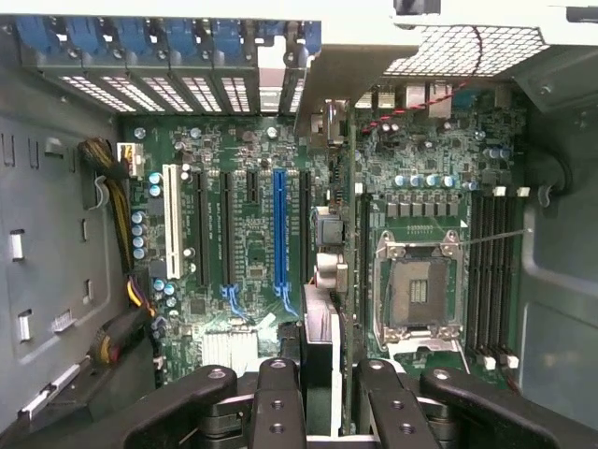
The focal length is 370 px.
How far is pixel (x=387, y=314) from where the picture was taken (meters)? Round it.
Approximately 0.31 m.
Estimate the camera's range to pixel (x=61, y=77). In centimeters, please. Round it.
Approximately 18 cm.
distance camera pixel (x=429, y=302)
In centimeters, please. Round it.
Approximately 31 cm.
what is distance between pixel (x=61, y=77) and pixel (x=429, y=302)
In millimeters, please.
Approximately 296 mm.
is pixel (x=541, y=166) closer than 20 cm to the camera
No.
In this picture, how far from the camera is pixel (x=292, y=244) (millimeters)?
Approximately 294 mm.
